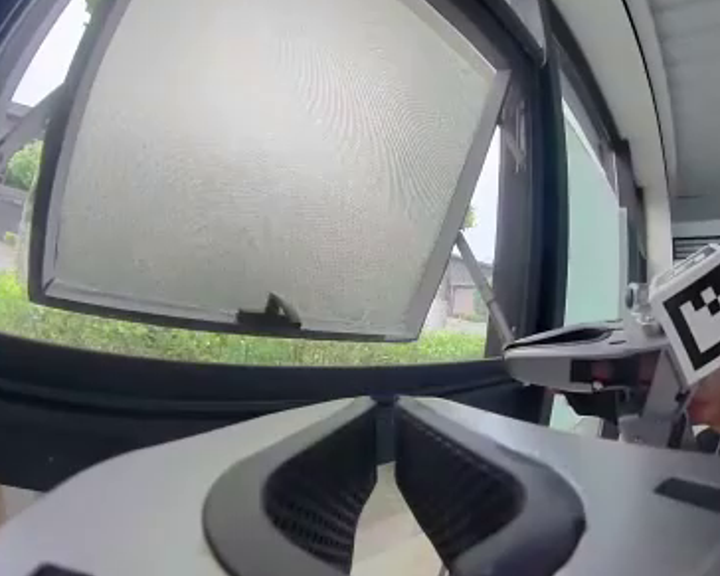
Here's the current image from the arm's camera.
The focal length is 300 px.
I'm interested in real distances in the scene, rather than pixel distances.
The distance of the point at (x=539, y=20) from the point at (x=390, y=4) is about 50.4 cm.
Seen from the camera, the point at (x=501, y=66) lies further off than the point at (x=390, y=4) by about 14.8 cm.
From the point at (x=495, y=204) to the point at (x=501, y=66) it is 37.1 cm.
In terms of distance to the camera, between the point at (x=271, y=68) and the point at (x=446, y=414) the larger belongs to the point at (x=271, y=68).
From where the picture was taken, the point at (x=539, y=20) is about 56.4 cm away.
